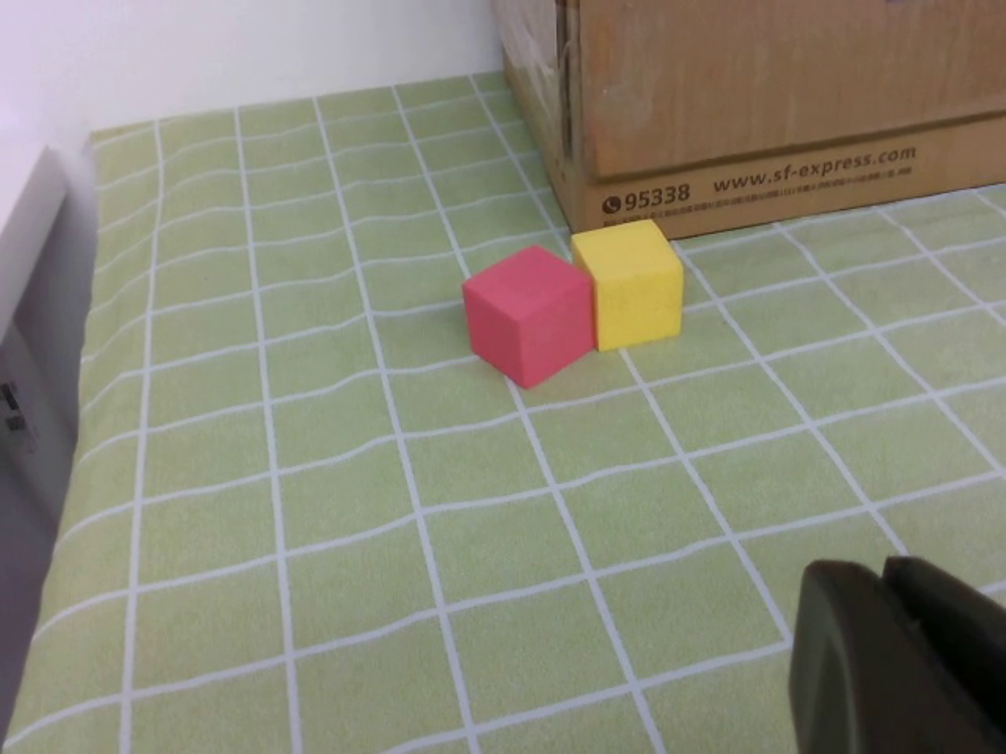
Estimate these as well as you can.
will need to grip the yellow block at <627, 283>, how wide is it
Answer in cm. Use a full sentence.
For the yellow block at <627, 283>, the width is 3.8 cm.

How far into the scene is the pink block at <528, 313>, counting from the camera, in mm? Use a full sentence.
Seen from the camera, the pink block at <528, 313> lies at a depth of 373 mm.

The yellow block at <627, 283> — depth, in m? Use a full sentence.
Relative to the camera, the yellow block at <627, 283> sits at a depth of 0.388 m.

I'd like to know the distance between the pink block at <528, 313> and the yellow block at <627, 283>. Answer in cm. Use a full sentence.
A string stretched from the pink block at <528, 313> to the yellow block at <627, 283> would measure 4.6 cm.

